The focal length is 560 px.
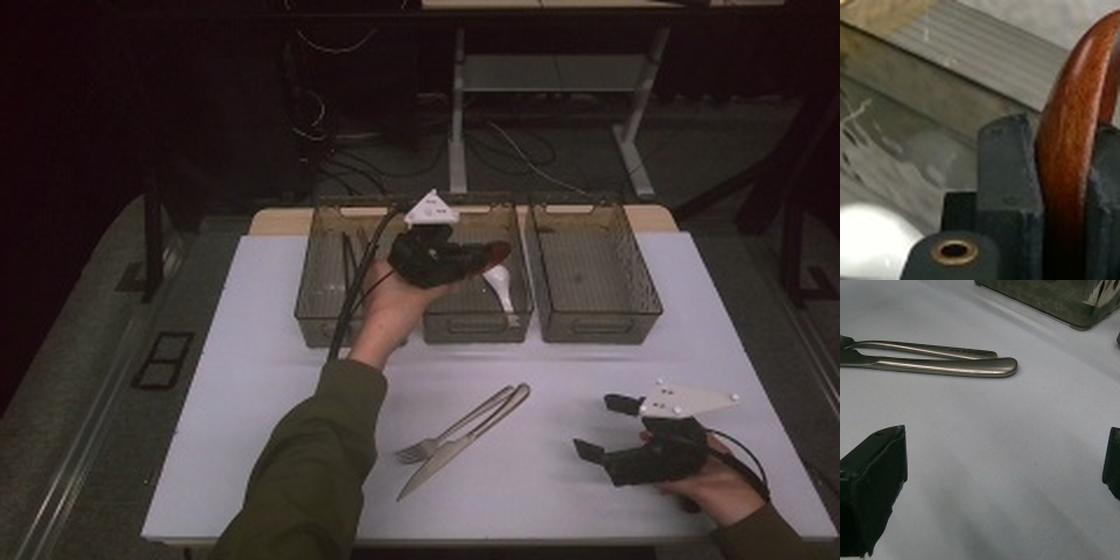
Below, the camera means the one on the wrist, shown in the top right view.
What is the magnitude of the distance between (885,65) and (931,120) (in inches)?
2.23

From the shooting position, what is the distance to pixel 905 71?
27.2 centimetres

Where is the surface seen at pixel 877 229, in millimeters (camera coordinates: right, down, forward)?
(-47, 41, 262)

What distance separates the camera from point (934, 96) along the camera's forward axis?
26.8 cm

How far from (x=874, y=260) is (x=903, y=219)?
0.086 ft

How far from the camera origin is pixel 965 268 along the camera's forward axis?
0.069 metres

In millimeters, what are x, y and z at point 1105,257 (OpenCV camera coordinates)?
(18, 17, 79)

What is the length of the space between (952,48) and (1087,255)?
325 mm

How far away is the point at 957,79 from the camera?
0.833ft

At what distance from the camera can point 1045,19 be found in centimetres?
39.7

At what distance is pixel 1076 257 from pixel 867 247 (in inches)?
7.36

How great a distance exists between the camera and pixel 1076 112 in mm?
93

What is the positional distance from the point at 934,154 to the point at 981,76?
0.438ft

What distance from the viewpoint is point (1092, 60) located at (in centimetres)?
9.6

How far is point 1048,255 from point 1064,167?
0.014 m

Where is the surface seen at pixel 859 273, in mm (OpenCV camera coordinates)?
(-54, 60, 256)

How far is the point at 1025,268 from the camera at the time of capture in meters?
0.080

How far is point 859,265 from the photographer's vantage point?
25.6 centimetres
